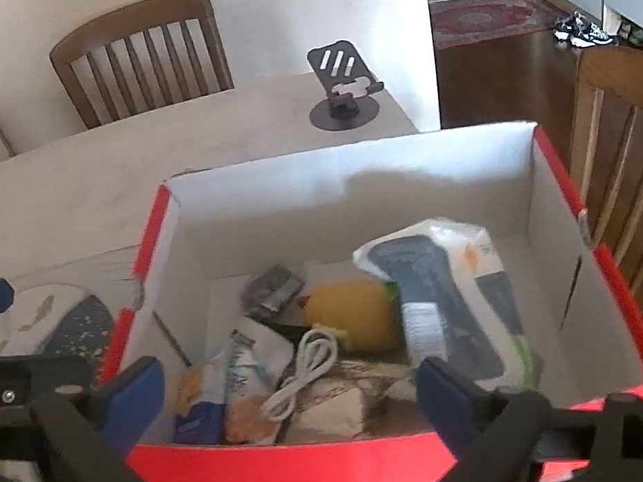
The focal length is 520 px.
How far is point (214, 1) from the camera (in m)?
1.212
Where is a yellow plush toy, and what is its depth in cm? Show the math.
Location: (359, 308)
Edge pixels: (346, 281), (357, 352)
Apparent size = √((357 − 346)² + (352 − 281)²) = 72 px
Physical size ≈ 4.8 cm
Depth = focal length × physical size ÷ apparent size = 520 × 4.8 ÷ 72 = 34.7 cm
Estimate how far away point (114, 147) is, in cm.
67.2
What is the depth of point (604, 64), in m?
0.567
